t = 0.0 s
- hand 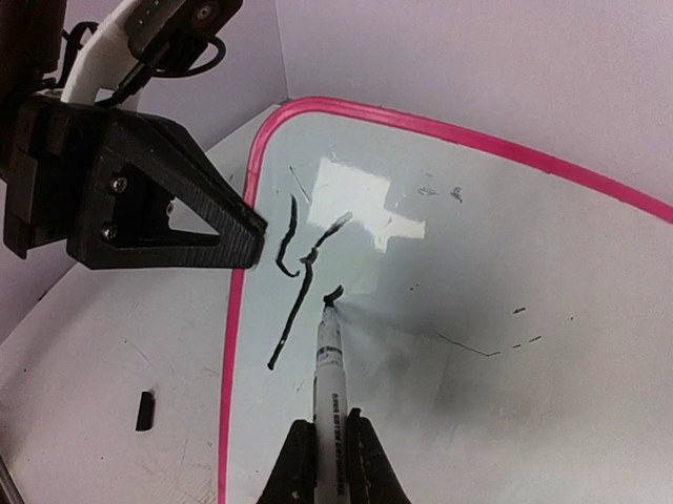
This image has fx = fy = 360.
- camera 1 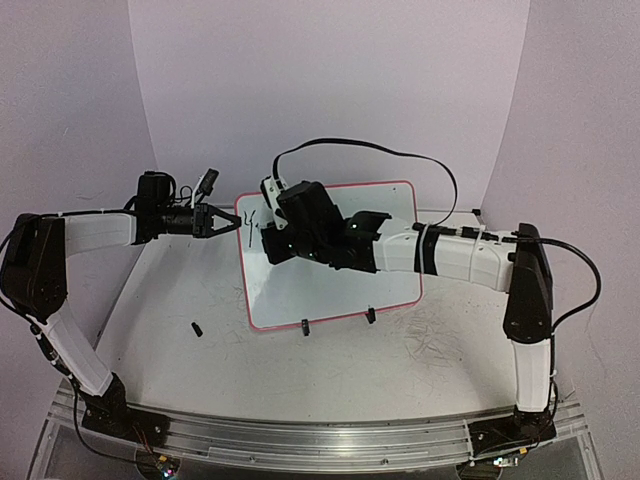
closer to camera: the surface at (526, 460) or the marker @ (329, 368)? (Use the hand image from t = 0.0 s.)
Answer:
The marker @ (329, 368).
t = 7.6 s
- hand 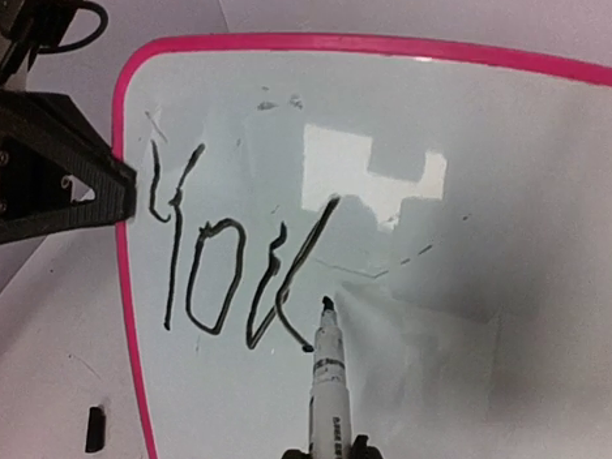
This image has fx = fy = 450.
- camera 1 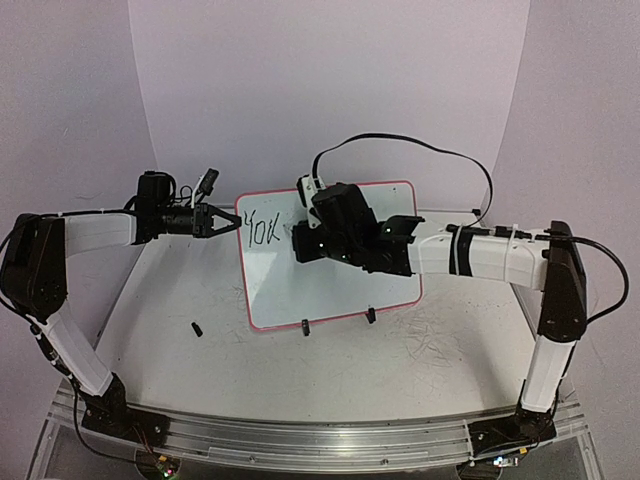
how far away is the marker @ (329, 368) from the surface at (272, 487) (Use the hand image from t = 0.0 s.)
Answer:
44 mm.
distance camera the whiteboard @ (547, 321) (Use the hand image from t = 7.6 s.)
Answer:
126 mm.
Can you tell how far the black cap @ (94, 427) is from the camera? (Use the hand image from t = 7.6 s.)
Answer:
342 mm.
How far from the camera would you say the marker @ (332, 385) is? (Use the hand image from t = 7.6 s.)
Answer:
102 mm.
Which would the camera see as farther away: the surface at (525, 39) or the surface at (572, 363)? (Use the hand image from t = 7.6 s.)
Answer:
The surface at (525, 39).
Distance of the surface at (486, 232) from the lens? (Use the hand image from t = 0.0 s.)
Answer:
117 mm.
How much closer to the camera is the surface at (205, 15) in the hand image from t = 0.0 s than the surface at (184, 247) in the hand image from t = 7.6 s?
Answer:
44 mm.
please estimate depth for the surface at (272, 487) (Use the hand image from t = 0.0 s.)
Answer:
63 mm.
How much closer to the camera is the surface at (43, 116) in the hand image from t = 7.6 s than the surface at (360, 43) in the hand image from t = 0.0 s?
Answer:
346 mm.
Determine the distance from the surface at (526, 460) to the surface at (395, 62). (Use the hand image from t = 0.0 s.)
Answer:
531 mm.
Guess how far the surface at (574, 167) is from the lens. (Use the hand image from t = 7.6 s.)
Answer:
113 mm.
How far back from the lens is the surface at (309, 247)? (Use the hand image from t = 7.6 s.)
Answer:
152 mm.
